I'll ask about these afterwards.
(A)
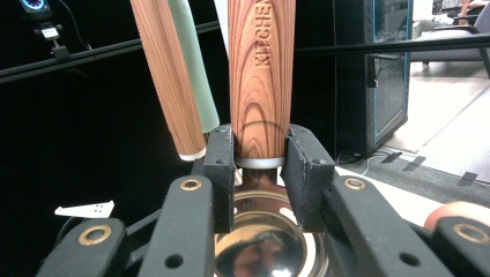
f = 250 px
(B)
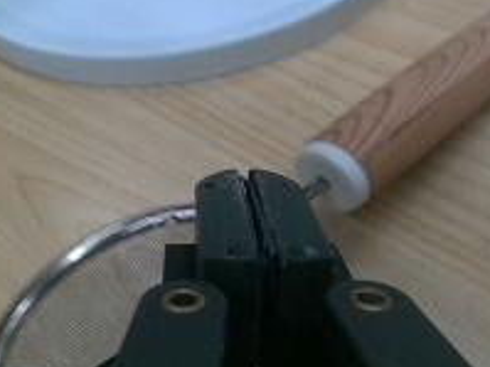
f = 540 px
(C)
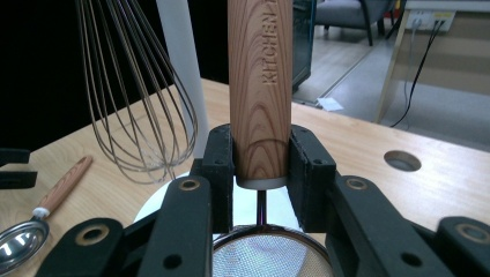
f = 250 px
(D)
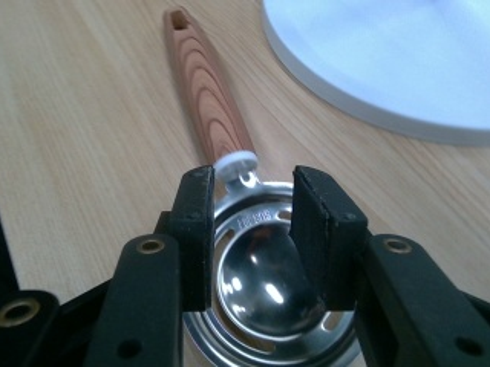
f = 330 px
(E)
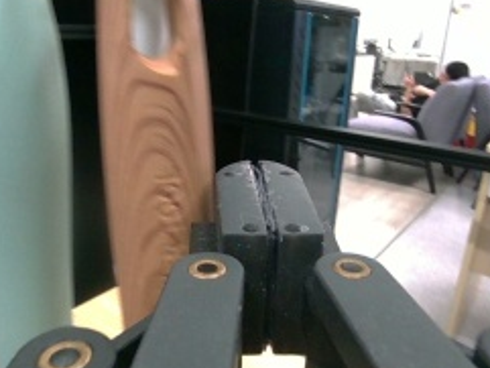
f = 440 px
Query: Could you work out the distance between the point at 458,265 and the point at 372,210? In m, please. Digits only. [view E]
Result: 0.69
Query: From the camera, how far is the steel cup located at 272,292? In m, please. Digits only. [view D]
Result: 0.10
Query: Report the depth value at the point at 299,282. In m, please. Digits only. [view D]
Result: 0.10
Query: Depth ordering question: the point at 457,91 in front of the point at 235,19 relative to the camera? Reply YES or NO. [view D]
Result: YES
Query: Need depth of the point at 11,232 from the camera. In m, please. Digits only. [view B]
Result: 0.15
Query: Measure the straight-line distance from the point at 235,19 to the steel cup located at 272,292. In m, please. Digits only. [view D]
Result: 0.17
